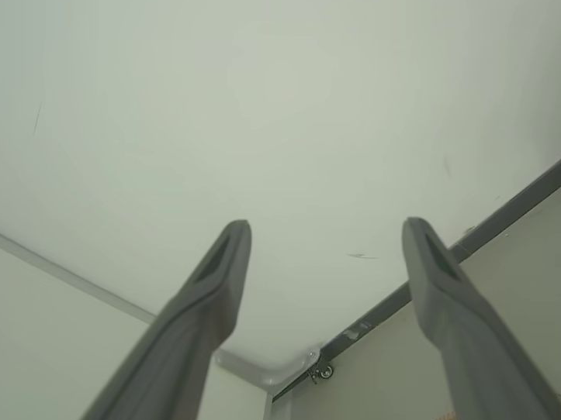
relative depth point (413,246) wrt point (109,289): -925 millimetres.
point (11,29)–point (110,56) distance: 182 millimetres.
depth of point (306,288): 929 millimetres.
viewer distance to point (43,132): 822 millimetres.
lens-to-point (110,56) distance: 721 millimetres.
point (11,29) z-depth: 728 millimetres.
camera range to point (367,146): 732 millimetres.
